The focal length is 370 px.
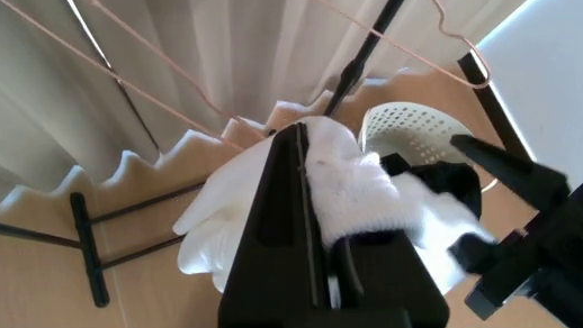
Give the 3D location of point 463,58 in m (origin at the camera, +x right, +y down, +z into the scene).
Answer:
(0.796, -0.490, 1.710)

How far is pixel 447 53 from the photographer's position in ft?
5.202

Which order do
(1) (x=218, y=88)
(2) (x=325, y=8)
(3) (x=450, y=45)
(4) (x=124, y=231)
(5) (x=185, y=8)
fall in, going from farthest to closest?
(3) (x=450, y=45)
(4) (x=124, y=231)
(1) (x=218, y=88)
(2) (x=325, y=8)
(5) (x=185, y=8)

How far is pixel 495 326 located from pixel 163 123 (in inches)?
54.87

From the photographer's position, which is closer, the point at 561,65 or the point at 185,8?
the point at 185,8

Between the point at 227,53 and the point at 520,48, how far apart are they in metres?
1.155

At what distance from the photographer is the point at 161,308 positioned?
124.4 centimetres

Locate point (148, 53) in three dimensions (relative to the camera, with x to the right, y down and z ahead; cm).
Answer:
(-33.7, -26.1, 84.7)

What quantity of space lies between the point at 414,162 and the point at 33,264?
4.744 feet

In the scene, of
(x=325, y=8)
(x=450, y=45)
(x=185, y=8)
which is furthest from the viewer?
(x=450, y=45)

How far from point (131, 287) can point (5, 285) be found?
0.401m

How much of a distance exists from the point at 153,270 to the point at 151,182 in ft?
1.043

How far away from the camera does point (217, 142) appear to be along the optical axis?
1.463 m

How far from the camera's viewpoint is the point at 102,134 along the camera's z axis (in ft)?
3.730

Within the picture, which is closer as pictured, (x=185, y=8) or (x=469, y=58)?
(x=185, y=8)

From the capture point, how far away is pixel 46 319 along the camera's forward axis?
1182 millimetres

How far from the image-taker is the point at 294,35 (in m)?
1.051

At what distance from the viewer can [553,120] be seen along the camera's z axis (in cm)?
140.8

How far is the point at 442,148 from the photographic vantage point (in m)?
1.379

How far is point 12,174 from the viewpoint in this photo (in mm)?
1162

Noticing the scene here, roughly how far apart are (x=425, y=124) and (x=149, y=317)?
3.848 feet

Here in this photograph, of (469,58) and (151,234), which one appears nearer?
(151,234)

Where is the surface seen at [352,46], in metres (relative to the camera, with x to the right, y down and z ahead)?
(0.200, -0.386, 1.201)
